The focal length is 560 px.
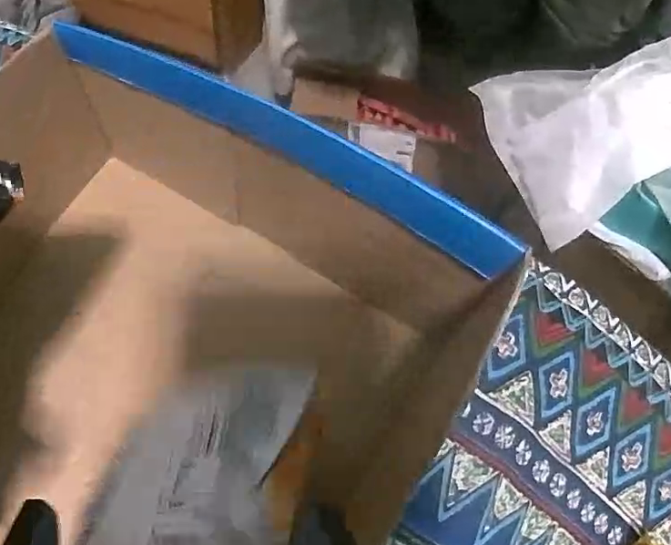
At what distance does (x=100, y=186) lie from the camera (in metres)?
0.30

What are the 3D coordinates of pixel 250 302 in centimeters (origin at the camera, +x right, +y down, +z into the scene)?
(-4.3, 1.5, 28.5)

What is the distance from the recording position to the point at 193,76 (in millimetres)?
208

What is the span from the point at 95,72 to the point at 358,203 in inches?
5.42

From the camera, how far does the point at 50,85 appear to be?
237mm

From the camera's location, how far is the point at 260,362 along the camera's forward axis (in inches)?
10.73

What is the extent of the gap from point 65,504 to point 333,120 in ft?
1.63

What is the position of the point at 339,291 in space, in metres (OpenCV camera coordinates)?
(0.002, 0.009, 0.292)

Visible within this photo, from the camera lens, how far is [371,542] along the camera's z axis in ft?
0.49

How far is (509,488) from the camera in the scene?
9.95 inches

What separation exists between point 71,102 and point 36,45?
1.79 inches

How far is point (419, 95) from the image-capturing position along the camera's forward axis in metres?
0.71

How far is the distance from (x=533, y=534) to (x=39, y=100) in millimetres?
323

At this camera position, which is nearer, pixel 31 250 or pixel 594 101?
pixel 31 250

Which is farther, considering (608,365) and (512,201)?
(512,201)

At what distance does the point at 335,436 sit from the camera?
263mm

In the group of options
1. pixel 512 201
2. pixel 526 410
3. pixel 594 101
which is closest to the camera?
pixel 526 410

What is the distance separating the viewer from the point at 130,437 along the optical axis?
0.24 meters

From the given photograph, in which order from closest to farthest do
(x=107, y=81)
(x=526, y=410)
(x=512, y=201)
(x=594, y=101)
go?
(x=107, y=81), (x=526, y=410), (x=594, y=101), (x=512, y=201)

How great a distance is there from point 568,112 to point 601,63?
2.25 inches

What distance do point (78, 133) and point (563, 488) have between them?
316 mm

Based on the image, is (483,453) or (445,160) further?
(445,160)

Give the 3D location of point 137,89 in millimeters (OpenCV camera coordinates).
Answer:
(-84, -86, 235)
